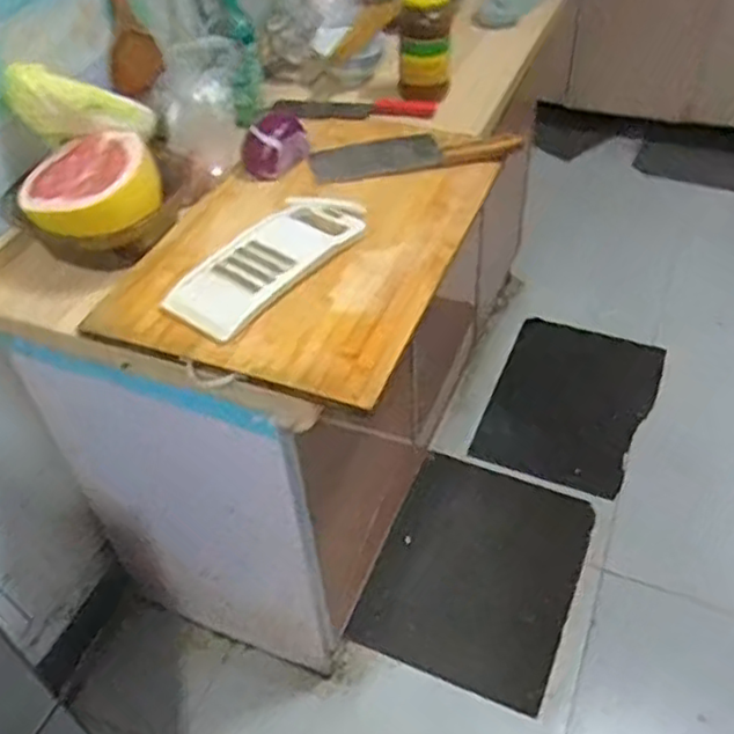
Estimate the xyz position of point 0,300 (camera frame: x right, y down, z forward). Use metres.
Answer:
(-0.445, -0.081, 0.919)

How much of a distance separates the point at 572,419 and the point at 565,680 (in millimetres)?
683

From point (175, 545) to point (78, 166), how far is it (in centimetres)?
59.3

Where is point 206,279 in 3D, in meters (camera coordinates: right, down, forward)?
(-0.185, -0.101, 0.874)

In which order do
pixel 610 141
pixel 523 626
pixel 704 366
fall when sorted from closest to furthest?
1. pixel 523 626
2. pixel 704 366
3. pixel 610 141

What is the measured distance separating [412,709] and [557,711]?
0.240 metres

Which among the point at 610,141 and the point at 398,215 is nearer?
the point at 398,215

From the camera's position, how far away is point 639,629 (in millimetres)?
1356

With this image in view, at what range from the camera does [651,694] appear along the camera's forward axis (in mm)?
1279

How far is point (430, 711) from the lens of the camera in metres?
1.281

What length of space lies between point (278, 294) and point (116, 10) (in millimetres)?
522

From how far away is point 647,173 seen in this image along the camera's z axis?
7.915 feet

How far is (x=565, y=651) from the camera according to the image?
4.351ft

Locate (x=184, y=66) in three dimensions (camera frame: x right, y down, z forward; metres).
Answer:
(-0.244, -0.402, 1.013)

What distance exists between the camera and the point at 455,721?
4.164 feet

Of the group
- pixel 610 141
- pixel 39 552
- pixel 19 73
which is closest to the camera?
pixel 19 73

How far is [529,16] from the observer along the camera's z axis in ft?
5.096

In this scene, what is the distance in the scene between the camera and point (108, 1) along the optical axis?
1043 millimetres

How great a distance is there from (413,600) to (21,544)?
684mm

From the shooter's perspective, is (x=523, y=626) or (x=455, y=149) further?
(x=523, y=626)

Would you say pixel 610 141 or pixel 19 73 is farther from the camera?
pixel 610 141

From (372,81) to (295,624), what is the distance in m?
0.913

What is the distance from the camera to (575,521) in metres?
1.518
